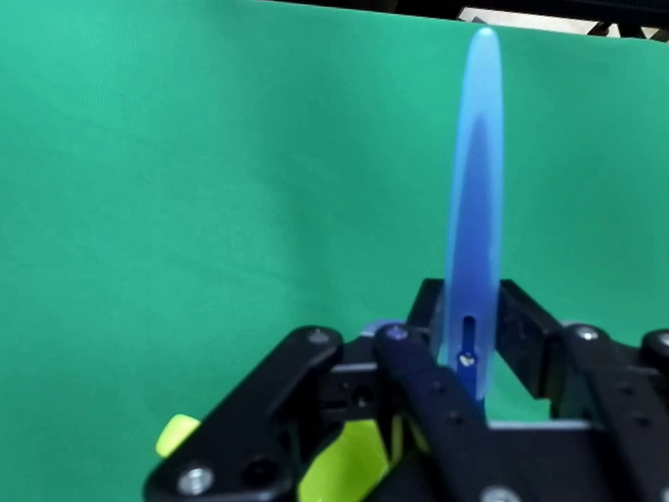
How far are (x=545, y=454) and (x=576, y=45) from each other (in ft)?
1.555

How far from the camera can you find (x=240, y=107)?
13.99 inches

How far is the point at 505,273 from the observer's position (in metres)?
0.357

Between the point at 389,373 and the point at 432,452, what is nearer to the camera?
the point at 432,452

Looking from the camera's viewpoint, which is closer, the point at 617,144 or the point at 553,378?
the point at 553,378

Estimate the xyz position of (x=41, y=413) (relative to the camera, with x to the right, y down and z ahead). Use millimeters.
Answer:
(-145, 81, 268)

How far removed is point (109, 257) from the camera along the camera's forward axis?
30.2 centimetres

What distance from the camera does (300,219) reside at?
13.25 inches

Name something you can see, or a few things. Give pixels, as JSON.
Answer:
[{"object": "scissors", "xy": [476, 208]}, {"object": "shiny metal pin", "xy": [467, 360]}]

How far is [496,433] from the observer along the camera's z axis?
0.287 ft

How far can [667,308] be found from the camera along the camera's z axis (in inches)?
14.89

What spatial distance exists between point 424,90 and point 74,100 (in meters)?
0.242

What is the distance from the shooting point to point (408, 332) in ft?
0.410

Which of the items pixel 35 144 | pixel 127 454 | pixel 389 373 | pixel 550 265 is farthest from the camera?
pixel 550 265

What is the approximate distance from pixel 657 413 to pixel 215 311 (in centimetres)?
25.2

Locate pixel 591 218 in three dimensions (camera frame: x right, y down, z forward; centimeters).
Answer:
(20.5, -2.6, 39.3)

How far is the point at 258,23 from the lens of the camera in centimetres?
38.2

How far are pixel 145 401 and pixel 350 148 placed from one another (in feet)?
0.681
